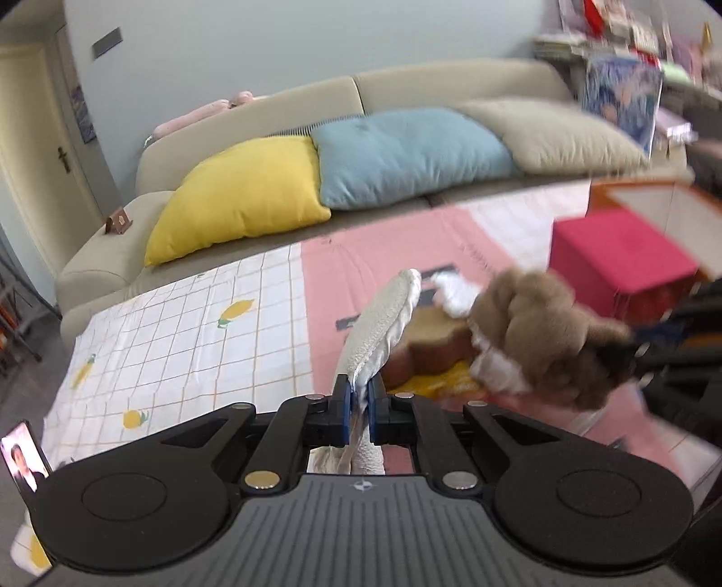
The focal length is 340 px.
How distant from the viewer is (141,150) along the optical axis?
1202mm

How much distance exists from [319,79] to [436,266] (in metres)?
1.173

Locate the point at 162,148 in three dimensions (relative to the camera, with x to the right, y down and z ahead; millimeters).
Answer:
(-820, -627, 1093)

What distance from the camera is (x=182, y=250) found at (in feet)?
2.092

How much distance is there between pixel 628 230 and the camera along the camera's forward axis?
24.5 cm

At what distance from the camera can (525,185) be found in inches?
24.99

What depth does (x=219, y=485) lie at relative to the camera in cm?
5.5

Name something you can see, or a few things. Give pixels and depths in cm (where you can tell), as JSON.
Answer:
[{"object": "pink-and-white cloth", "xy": [181, 330], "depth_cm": 46.5}, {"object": "white fluffy slipper", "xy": [384, 321], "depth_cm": 14.9}, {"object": "brown slipper", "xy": [555, 334], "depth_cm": 15.6}, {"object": "phone", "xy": [23, 456]}]

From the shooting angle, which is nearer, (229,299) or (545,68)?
(229,299)

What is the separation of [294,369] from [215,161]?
2.245 ft

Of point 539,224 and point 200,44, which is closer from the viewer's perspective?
point 539,224

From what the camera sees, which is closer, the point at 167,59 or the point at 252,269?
the point at 252,269

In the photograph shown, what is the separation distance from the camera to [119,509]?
0.136 ft

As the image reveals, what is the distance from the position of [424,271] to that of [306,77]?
1.184m

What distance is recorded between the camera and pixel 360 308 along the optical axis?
0.420 m

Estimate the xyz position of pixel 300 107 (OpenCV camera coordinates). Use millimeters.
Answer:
(-238, -732, 1102)

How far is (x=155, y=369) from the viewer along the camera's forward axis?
1.335ft

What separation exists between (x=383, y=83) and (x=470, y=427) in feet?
4.359
